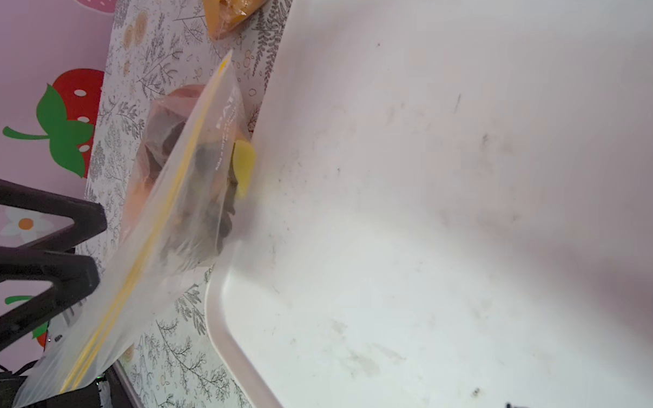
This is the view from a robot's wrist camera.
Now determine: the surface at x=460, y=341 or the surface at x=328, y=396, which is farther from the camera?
surface at x=328, y=396
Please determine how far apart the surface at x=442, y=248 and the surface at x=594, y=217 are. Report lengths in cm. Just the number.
6.2
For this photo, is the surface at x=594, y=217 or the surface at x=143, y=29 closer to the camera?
surface at x=594, y=217
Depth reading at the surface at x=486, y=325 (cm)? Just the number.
15.2
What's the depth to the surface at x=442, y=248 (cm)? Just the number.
16.9
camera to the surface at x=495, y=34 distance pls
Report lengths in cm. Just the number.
16.3
